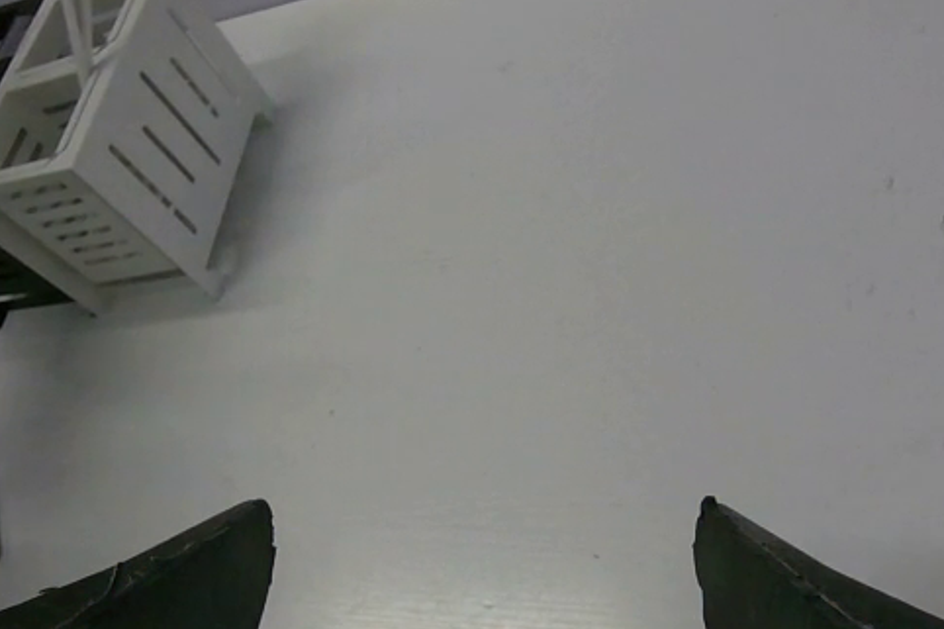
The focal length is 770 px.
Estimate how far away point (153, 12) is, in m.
0.489
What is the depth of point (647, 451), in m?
0.382
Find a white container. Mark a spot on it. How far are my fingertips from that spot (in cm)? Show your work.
Where the fingertips would meet: pixel (480, 524), depth ≈ 14.9 cm
White container: pixel (102, 179), depth ≈ 44.6 cm
Ahead = object depth - fingertip depth = 44.6 - 14.9 = 29.7 cm
Right of the fingertips ≈ -23.2 cm
Down from the fingertips ≈ -16.4 cm
Total distance = √(ahead² + right² + down²) = √(29.7² + (-23.2)² + (-16.4)²) = 41.1 cm
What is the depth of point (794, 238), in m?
0.408
